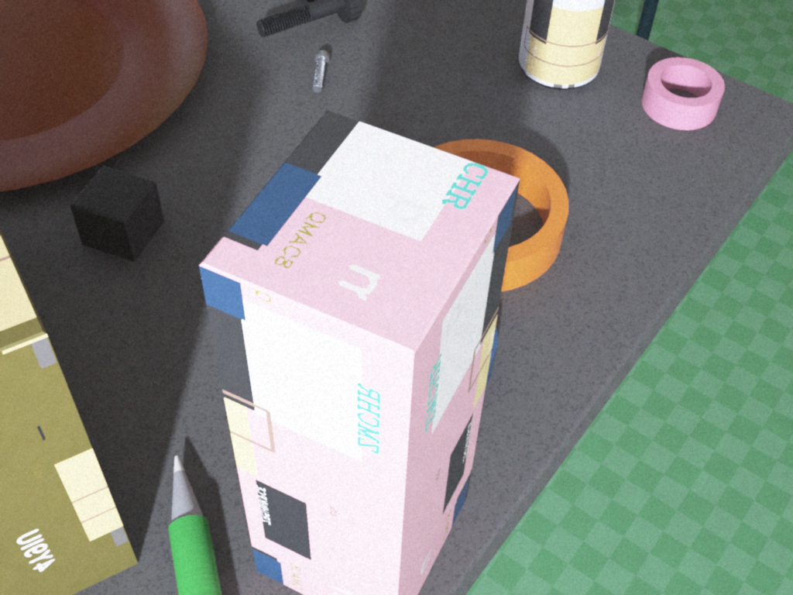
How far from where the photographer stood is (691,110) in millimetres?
628

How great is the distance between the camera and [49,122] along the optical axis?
24.54 inches

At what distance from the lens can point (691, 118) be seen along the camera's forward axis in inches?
24.92

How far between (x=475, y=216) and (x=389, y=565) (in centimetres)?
14.6

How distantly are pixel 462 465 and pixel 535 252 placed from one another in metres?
0.15

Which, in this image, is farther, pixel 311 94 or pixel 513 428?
pixel 311 94

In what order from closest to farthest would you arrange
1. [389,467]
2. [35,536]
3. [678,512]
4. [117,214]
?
[389,467] → [35,536] → [117,214] → [678,512]

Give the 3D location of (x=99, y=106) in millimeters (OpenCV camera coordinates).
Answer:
(-183, -117, 631)

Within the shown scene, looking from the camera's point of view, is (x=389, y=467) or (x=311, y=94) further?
(x=311, y=94)

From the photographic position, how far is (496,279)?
0.34 m

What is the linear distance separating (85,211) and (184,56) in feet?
0.52

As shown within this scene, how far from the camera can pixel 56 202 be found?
1.925 feet

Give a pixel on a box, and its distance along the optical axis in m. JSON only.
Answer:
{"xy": [358, 352], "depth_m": 0.284}

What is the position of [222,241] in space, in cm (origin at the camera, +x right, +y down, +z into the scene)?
(-5.0, -1.6, 29.5)

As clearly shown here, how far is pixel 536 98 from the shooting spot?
655 millimetres

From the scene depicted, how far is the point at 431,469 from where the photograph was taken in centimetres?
36.2

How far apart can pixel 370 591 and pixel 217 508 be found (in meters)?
0.10

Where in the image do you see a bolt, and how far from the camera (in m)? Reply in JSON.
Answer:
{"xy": [309, 15], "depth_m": 0.678}

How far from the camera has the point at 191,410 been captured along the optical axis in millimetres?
501
